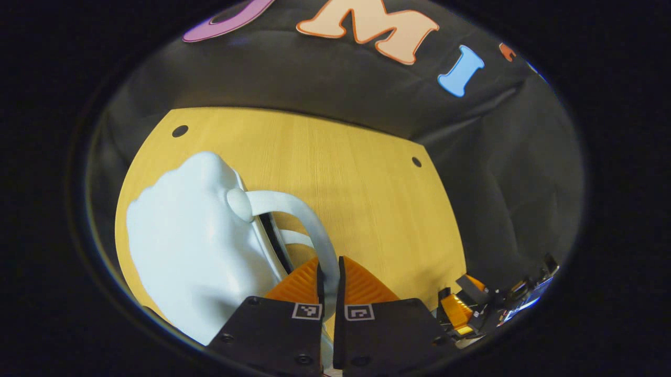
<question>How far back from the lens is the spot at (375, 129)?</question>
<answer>58.8 centimeters</answer>
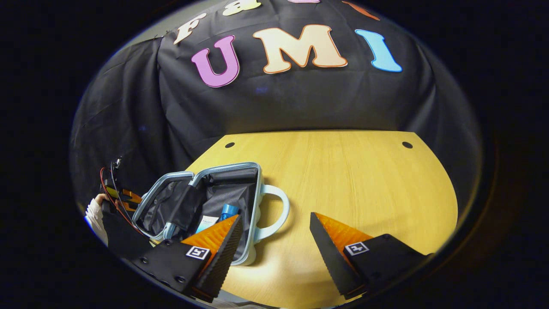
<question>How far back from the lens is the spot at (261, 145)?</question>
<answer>66.4 centimeters</answer>
